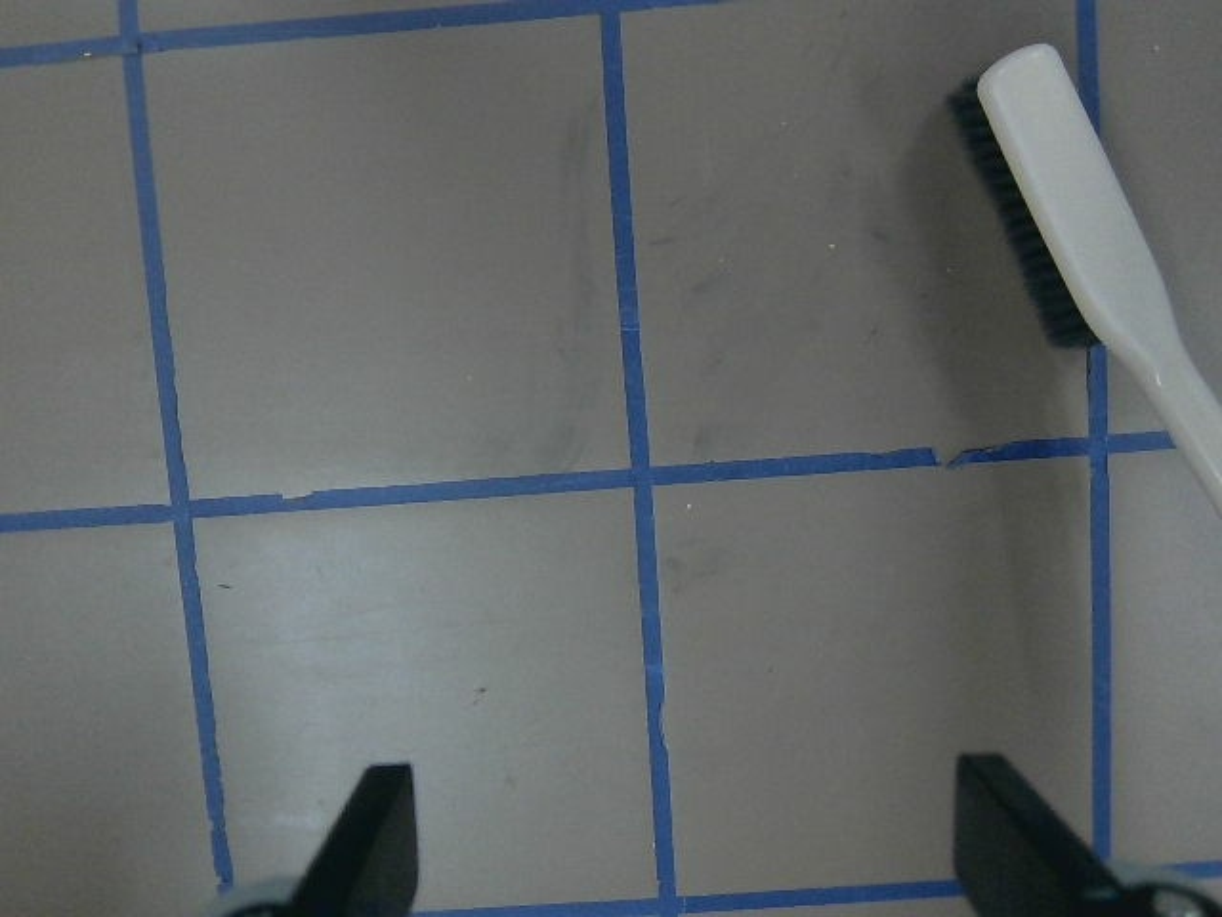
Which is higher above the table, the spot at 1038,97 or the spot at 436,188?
The spot at 1038,97
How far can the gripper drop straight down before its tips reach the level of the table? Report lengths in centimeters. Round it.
31 cm
